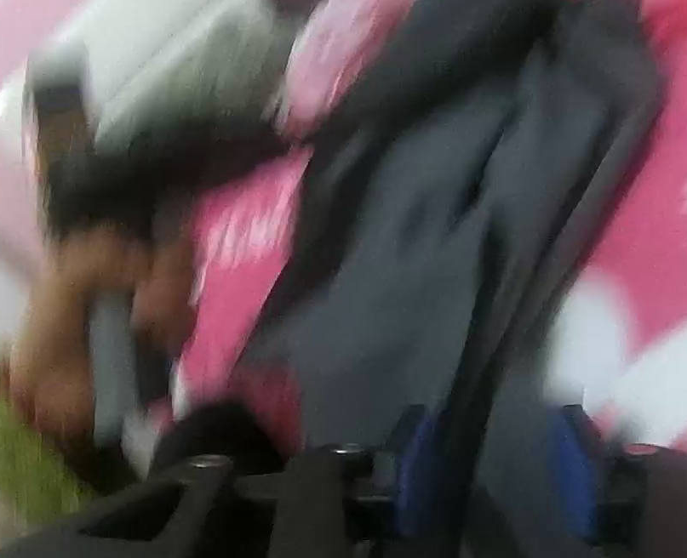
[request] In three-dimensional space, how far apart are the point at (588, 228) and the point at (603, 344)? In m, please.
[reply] Approximately 0.06 metres
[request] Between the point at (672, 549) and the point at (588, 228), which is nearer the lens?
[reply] The point at (672, 549)
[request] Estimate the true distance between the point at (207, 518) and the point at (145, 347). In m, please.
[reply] Approximately 0.24 metres
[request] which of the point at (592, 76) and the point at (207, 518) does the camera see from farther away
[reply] The point at (592, 76)
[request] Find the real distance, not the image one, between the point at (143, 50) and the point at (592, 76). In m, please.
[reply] Approximately 1.08 metres
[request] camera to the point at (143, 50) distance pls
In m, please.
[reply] Approximately 1.19 metres
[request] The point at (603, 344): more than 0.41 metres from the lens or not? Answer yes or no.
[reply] No
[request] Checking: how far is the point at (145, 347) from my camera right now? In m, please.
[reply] Approximately 0.30 metres
